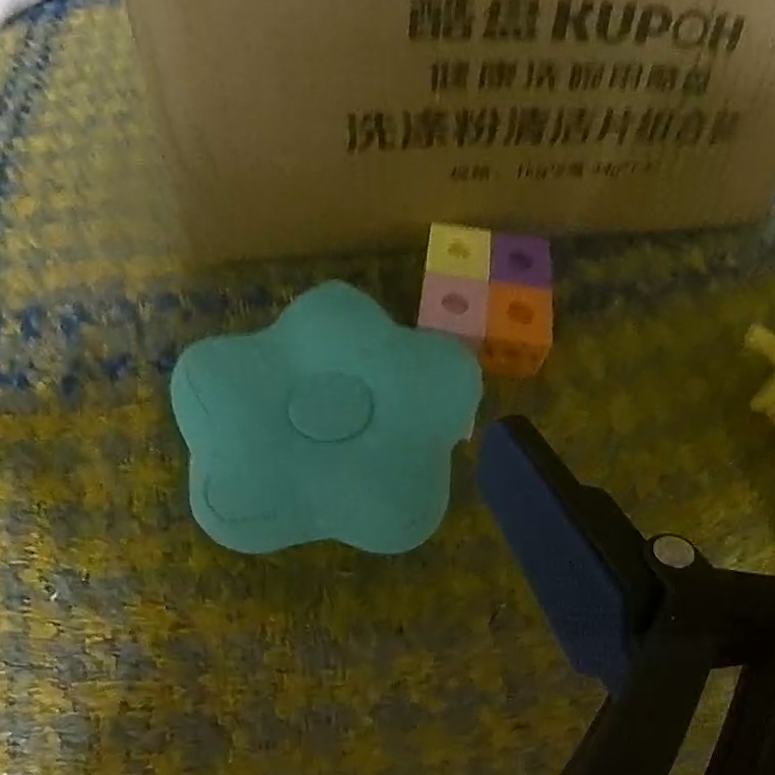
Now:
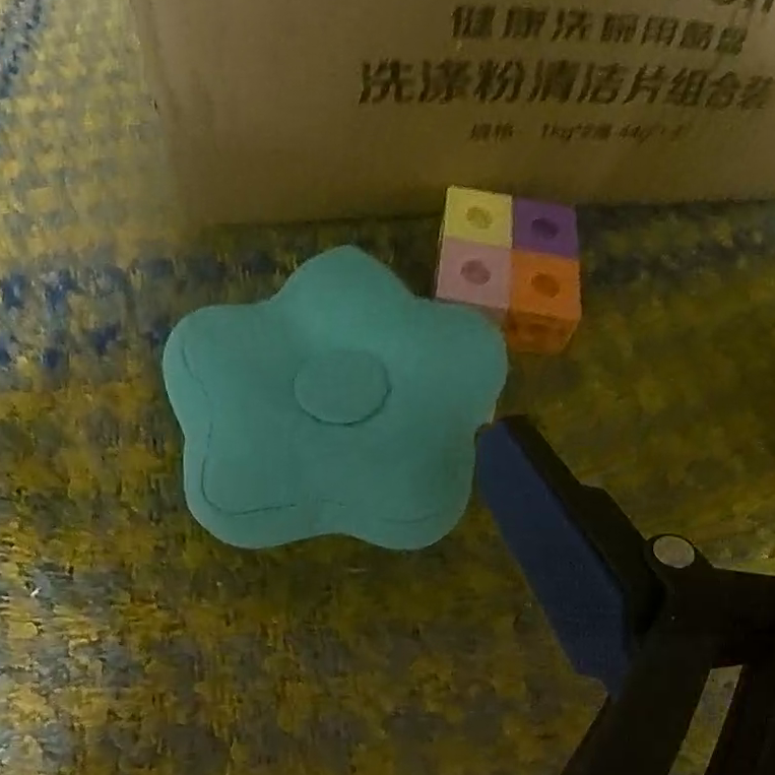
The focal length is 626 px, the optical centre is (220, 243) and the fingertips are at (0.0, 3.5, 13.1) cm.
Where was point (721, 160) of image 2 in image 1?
[694, 191]
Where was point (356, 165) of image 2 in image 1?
[346, 205]
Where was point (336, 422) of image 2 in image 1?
[326, 439]
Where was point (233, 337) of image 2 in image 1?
[233, 364]
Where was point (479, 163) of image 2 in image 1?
[461, 200]
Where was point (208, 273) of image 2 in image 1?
[211, 305]
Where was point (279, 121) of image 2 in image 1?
[275, 167]
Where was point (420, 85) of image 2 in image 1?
[401, 133]
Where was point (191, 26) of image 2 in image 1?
[193, 88]
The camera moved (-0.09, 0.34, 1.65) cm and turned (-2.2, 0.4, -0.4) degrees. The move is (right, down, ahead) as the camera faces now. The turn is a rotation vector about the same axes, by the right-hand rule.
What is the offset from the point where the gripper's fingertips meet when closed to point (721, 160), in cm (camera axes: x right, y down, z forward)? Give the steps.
In image 1: (694, 191)
Lens distortion: too large to triangulate
Depth by eye ≈ 15.4 cm
Right of the camera ≈ 16.3 cm
Down from the camera ≈ -2.7 cm
From the fingertips = (right, down, depth) − fingertips = (16.3, -2.7, 15.4) − (0.0, 3.5, 13.1) = (16.3, -6.2, 2.3) cm
Would closing now pinch that exact spot? no
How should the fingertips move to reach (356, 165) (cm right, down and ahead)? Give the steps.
In image 1: (346, 205)
Lens distortion: too large to triangulate
Depth by eye ≈ 16.8 cm
Right of the camera = (x − centre x) × depth ÷ focal length = (356 − 220) × 16.8 ÷ 626 = 3.6 cm
Down from the camera = (y − centre y) × depth ÷ focal length = (165 − 243) × 16.8 ÷ 626 = -2.1 cm
From the fingertips = (right, down, depth) − fingertips = (3.6, -2.1, 16.8) − (0.0, 3.5, 13.1) = (3.6, -5.6, 3.7) cm
Would closing now pinch that exact spot? no
